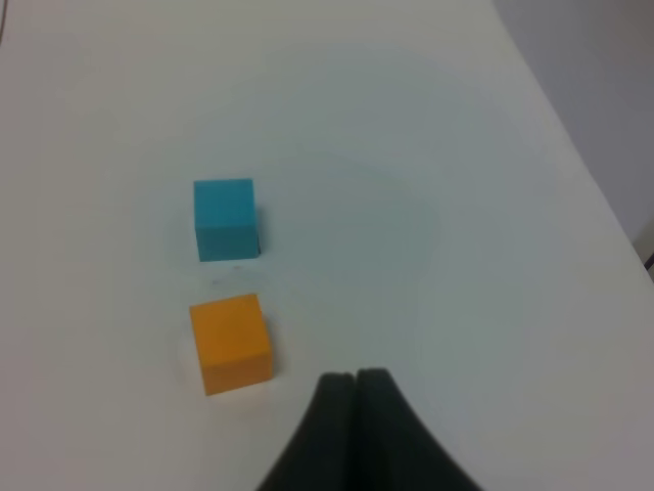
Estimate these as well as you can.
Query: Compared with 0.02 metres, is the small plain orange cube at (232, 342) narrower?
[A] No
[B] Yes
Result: A
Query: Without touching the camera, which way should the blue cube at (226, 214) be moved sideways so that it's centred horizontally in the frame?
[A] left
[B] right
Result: B
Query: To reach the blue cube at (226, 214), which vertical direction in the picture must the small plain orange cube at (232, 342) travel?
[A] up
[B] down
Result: A
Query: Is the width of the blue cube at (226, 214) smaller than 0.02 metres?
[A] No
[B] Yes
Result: A
